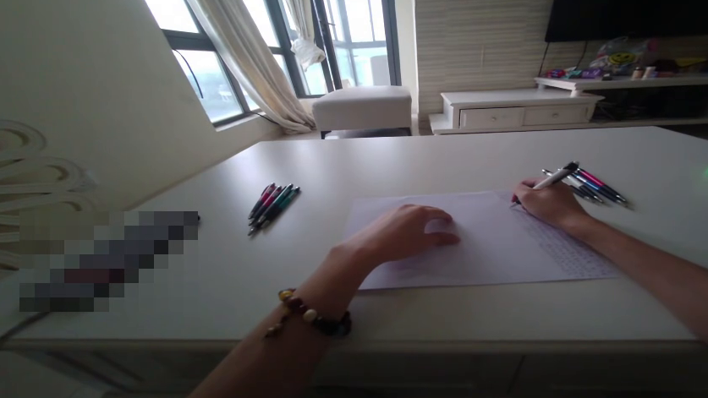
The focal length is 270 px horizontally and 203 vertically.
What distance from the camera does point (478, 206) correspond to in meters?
0.396

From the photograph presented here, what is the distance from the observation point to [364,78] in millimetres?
4974

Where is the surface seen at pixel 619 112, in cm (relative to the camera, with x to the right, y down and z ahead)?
(171.4, -73.0, 136.8)

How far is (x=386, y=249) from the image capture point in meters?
0.278

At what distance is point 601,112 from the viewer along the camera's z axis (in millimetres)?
1401

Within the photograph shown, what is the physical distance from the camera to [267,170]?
2267 millimetres

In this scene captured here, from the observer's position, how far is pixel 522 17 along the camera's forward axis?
135.1 cm

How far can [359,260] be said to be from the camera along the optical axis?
0.267 metres

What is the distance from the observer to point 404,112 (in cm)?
181.6

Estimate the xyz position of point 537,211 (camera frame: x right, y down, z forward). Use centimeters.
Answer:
(23.2, 2.4, 31.1)

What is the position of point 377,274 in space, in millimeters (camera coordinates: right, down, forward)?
(29, 107, 313)

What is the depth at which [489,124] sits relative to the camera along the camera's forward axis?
4.722ft
